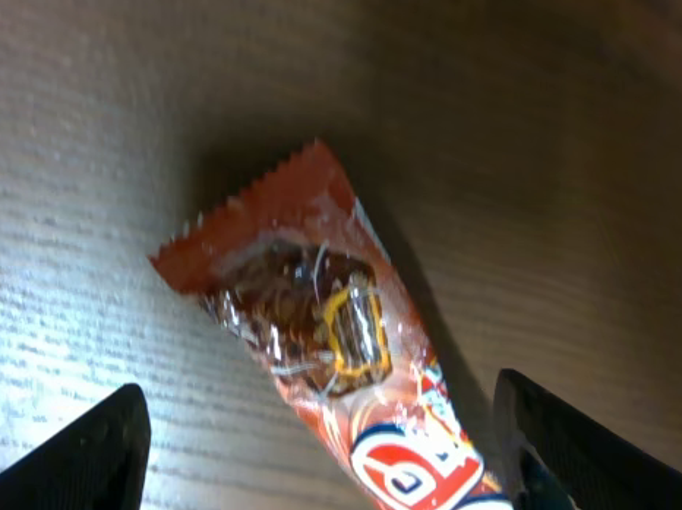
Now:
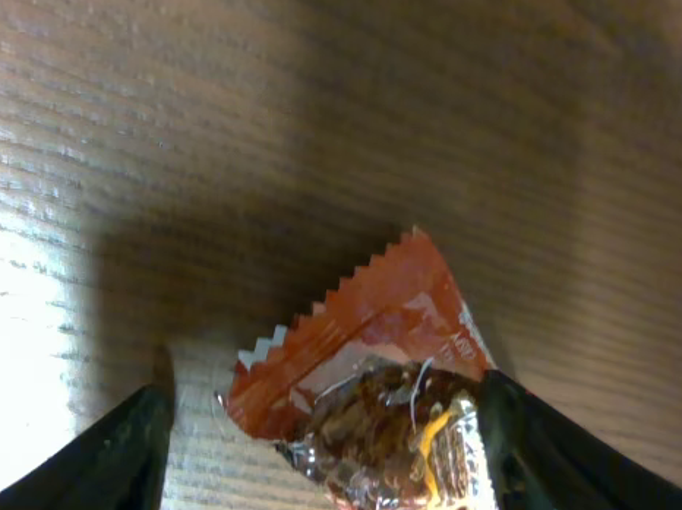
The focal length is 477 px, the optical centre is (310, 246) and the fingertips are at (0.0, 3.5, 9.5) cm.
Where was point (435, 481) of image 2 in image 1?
[339, 345]
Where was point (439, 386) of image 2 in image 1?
[337, 266]
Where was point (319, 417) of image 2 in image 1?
[232, 280]
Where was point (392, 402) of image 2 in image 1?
[299, 276]
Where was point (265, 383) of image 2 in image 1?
[187, 253]
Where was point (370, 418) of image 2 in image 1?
[275, 286]
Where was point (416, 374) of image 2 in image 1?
[314, 254]
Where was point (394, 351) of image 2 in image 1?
[296, 234]
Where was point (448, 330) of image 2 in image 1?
[341, 221]
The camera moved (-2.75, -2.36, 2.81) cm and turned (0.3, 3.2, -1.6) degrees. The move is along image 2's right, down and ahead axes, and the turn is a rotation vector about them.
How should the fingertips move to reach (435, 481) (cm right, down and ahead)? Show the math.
Match in image 1: (339, 345)
Lens distortion: small
With the camera's turn undone = (339, 345) rotated by (-0.3, -3.2, 1.6) degrees = (310, 348)
Shift in y = 348 - 481 = -133 px
Pixels from centre = 348 - 246 = 102 px
Depth = (focal length · move down - pixels from centre · move ahead) / shift = (477 · (-2.36) - 102 · 2.81) / (-133) = (-1125.72 - 286.62) / (-133) = -1412.34 / (-133) = 10.6 cm
Right of the camera = (x - centre x) · depth / focal length = (435 - 310) · 10.6 / 477 = 2.8 cm
Down from the camera = (y - centre y) · depth / focal length = (481 - 246) · 10.6 / 477 = 5.2 cm
From the fingertips = (right, down, depth) - fingertips = (2.8, 5.2, 10.6) - (0.0, 3.5, 9.5) = (2.8, 1.7, 1.1) cm
Between the fingers? no
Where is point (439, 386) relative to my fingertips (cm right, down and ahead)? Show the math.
Match in image 1: (337, 266)
Lens distortion: small
With the camera's turn undone = (337, 266) rotated by (-0.3, -3.2, 1.6) degrees = (310, 269)
Shift in x = 310 - 439 = -129 px
Pixels from centre = 310 - 310 = 0 px
Depth = (focal length · move right - pixels from centre · move ahead) / shift = (477 · (-2.75) - 0 · 2.81) / (-129) = (-1311.75 - 0) / (-129) = -1311.75 / (-129) = 10.2 cm
Right of the camera = (x - centre x) · depth / focal length = (439 - 310) · 10.2 / 477 = 2.8 cm
Down from the camera = (y - centre y) · depth / focal length = (386 - 246) · 10.2 / 477 = 3.0 cm
From the fingertips = (right, down, depth) - fingertips = (2.8, 3.0, 10.2) - (0.0, 3.5, 9.5) = (2.8, -0.5, 0.7) cm
Between the fingers? maybe
